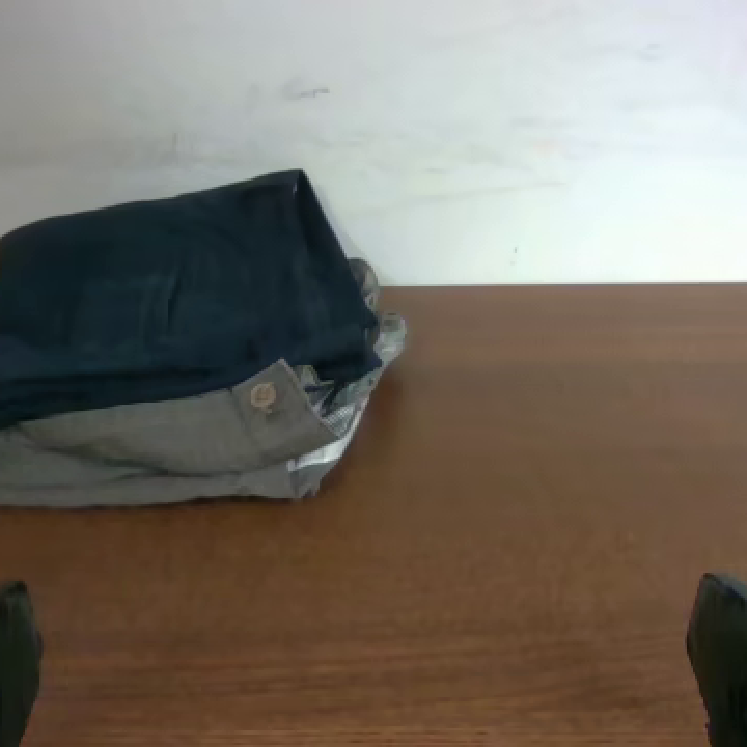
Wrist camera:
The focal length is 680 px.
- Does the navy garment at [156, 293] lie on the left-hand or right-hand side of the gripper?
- Left, that's it.
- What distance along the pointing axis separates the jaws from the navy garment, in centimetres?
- About 35.1 cm along the axis.
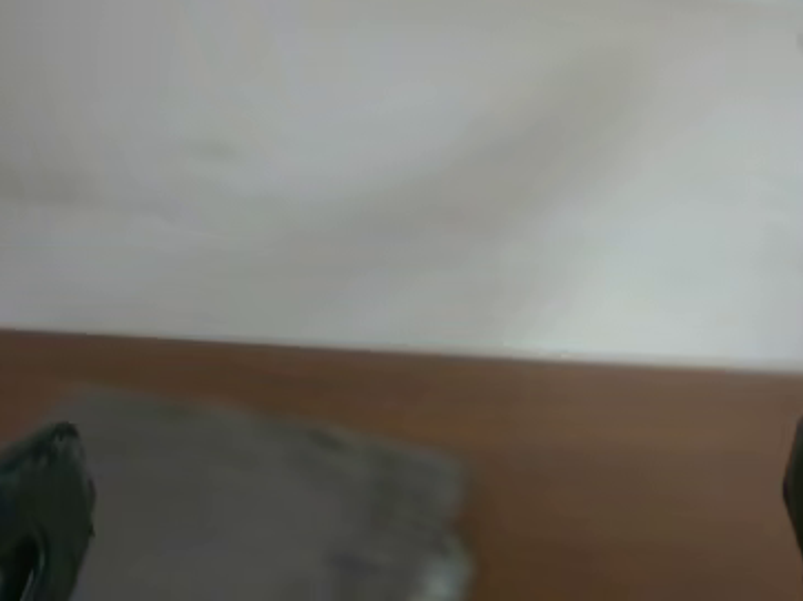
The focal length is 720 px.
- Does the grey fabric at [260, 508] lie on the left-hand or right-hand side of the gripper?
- Left, that's it.
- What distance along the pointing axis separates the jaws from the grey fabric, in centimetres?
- About 23.5 cm along the axis.
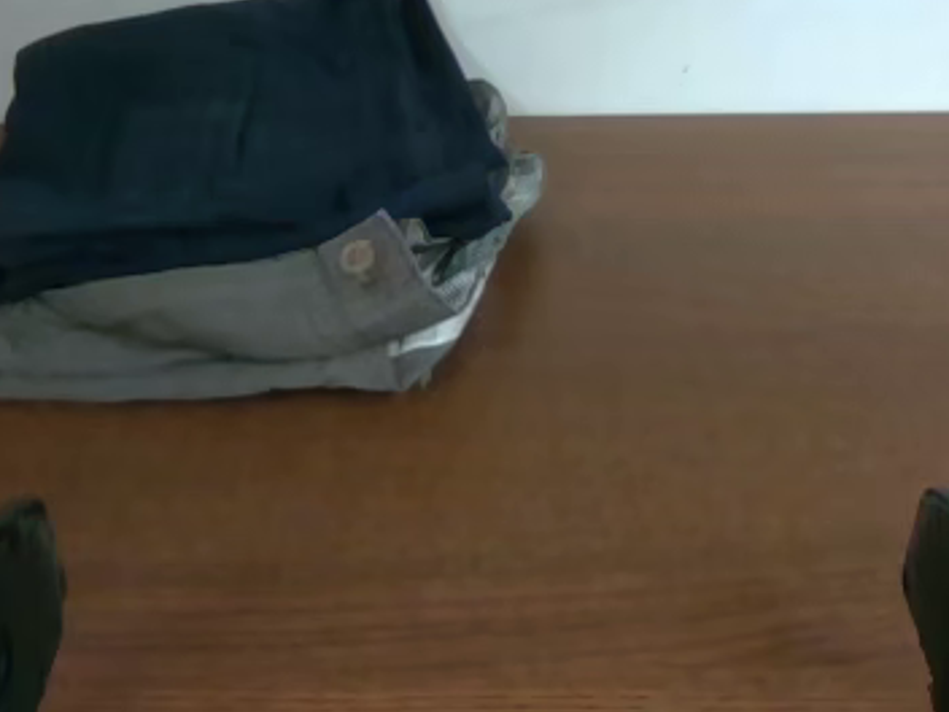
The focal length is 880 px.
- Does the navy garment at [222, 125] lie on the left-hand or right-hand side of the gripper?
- Left, that's it.
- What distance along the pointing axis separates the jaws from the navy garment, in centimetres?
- About 35.2 cm along the axis.
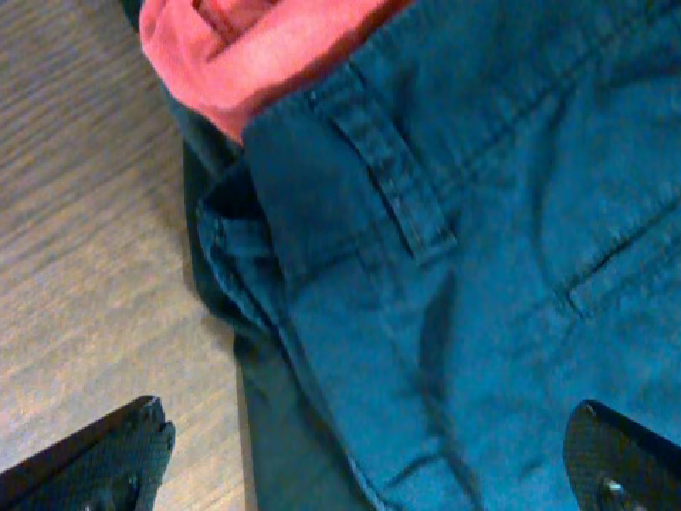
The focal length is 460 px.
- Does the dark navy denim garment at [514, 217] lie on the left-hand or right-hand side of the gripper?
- Right, that's it.
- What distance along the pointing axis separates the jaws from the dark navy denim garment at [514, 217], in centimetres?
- About 5.3 cm along the axis.
